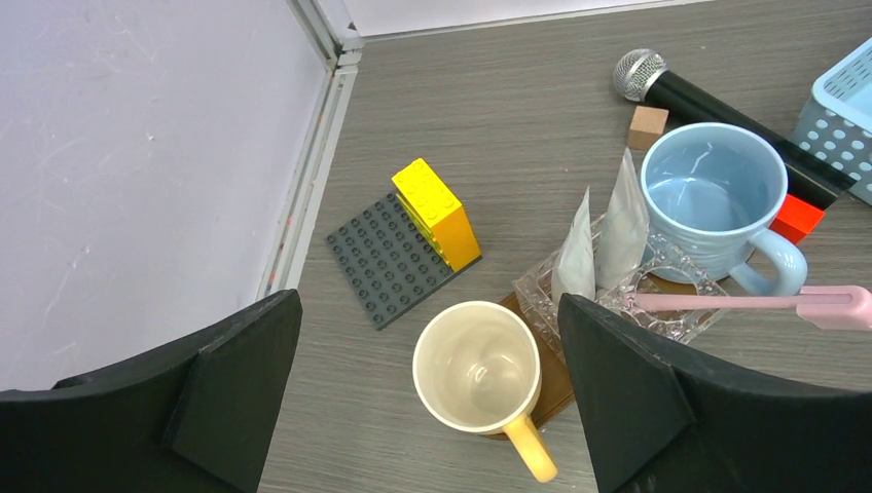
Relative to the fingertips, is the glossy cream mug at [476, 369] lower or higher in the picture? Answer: lower
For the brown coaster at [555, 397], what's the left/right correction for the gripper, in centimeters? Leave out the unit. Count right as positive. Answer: 9.8
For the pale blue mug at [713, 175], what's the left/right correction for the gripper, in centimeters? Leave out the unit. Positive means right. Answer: 23.5
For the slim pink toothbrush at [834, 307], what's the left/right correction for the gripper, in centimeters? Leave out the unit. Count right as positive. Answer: 18.6
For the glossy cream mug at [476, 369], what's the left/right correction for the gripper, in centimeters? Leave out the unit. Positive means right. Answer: 3.7
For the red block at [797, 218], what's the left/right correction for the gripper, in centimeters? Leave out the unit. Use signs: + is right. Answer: 30.1
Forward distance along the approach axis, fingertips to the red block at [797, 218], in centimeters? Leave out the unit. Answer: 16.9
